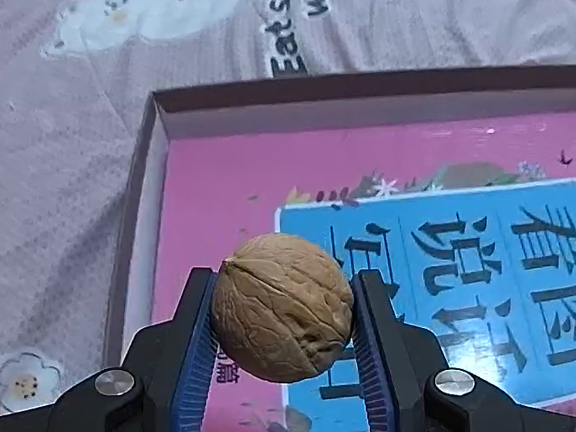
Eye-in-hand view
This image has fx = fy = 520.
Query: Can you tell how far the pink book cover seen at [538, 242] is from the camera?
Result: 228 millimetres.
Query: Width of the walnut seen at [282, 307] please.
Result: 29 millimetres.
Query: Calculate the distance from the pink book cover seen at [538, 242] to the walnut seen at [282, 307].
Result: 179 millimetres.
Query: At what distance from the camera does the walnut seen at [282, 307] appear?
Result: 97 millimetres.
